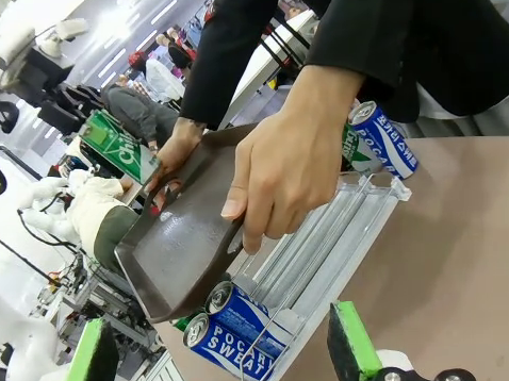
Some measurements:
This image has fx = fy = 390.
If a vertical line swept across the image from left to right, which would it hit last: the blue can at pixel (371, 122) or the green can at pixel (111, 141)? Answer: the blue can
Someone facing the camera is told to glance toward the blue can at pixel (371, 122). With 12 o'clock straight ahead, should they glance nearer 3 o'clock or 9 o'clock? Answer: 9 o'clock
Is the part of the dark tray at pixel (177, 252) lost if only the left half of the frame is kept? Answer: no
